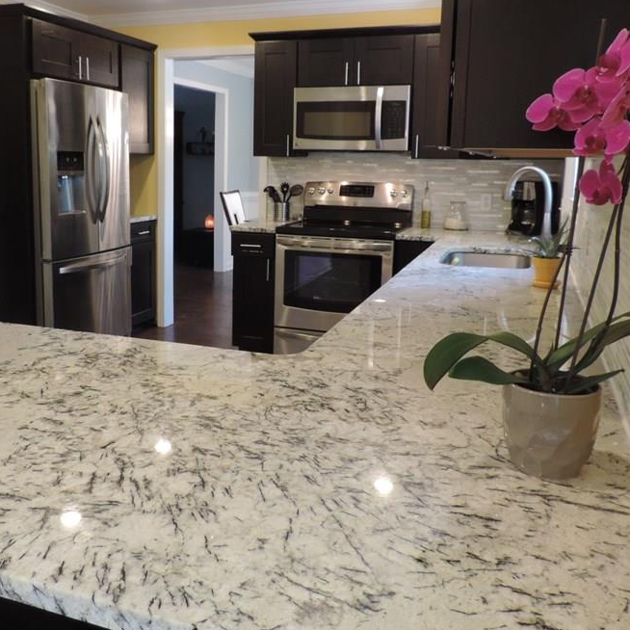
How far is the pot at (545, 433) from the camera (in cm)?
102.7
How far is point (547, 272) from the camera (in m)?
2.425
